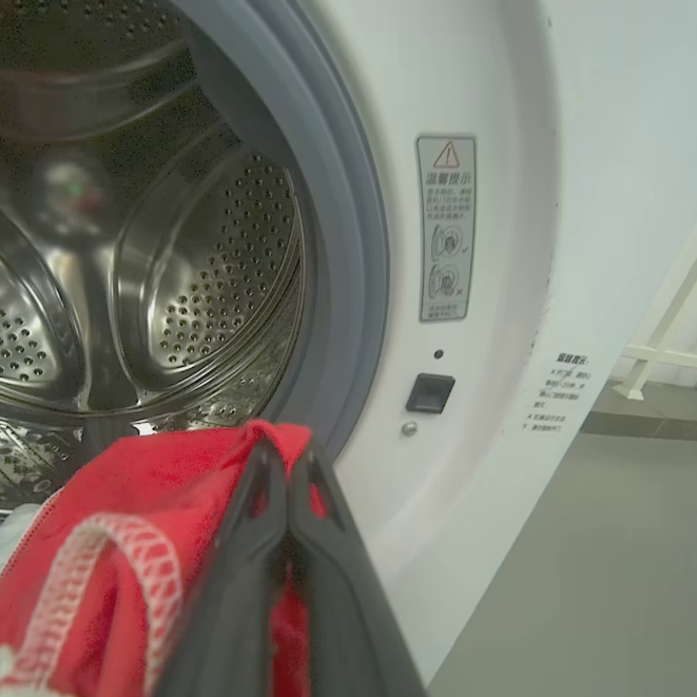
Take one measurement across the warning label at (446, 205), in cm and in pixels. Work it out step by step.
True size ≈ 8.2 cm
Endpoints: (445, 136), (449, 319)
Size in pixels = √((449 − 445)² + (319 − 136)²) = 183 px
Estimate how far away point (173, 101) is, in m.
0.448
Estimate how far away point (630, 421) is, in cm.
135.1
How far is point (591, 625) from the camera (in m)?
0.754
